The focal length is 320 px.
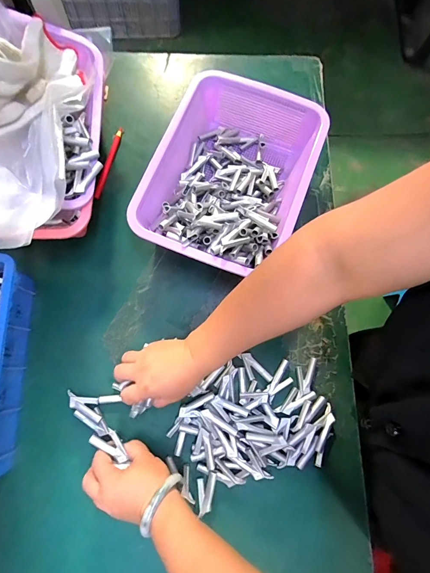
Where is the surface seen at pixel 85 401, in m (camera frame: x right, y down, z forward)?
(-0.180, 0.159, 0.439)

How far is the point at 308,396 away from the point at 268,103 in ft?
1.465

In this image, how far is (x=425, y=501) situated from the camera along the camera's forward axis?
195 mm

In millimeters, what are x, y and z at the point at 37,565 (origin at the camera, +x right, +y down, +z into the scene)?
(-224, 353, 398)

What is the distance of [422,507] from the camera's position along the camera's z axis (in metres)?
0.197

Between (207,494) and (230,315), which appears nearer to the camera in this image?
(230,315)

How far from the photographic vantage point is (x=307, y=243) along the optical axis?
290 mm

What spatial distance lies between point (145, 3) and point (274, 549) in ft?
5.878

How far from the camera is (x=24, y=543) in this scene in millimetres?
404

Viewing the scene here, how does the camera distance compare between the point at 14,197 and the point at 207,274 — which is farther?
the point at 207,274

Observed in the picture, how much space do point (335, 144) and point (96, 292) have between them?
4.103 ft

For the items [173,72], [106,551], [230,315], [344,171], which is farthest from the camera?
[344,171]

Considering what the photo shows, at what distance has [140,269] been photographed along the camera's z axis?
49.6cm

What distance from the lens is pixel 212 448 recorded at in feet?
1.387

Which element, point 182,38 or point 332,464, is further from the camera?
point 182,38

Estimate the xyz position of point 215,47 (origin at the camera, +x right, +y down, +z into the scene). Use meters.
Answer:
(0.002, -1.114, 1.497)

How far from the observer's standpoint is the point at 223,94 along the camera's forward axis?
0.514m

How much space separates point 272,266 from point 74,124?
0.326 metres

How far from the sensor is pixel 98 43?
46.7 centimetres

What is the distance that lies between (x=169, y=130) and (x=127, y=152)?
11.2 cm

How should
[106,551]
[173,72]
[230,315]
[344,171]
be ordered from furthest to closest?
1. [344,171]
2. [173,72]
3. [106,551]
4. [230,315]

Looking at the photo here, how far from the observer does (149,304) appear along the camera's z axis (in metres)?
0.483

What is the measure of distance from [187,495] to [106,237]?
1.274 ft
